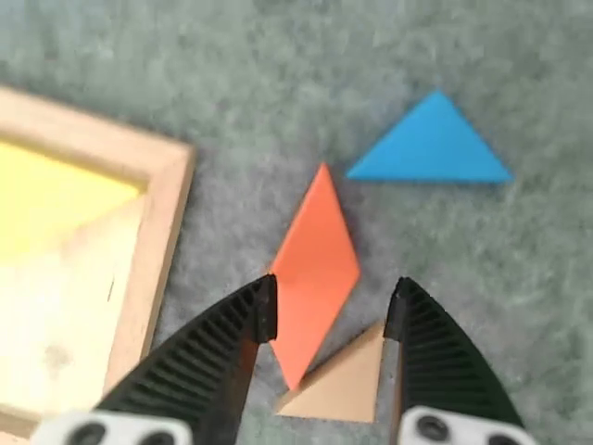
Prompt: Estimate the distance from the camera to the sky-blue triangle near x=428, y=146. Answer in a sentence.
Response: The sky-blue triangle near x=428, y=146 appears at a camera distance of 12.0 centimeters.

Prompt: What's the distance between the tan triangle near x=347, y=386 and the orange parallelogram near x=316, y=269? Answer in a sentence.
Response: The straight-line distance between the tan triangle near x=347, y=386 and the orange parallelogram near x=316, y=269 is 4.3 centimeters.

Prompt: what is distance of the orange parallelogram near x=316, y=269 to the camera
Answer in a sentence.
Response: In this image, the depth of the orange parallelogram near x=316, y=269 is roughly 13.3 centimeters.

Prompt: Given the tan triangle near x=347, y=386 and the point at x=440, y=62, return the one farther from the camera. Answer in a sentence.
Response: Of the tan triangle near x=347, y=386 and the point at x=440, y=62, the one sitting further away is the tan triangle near x=347, y=386.

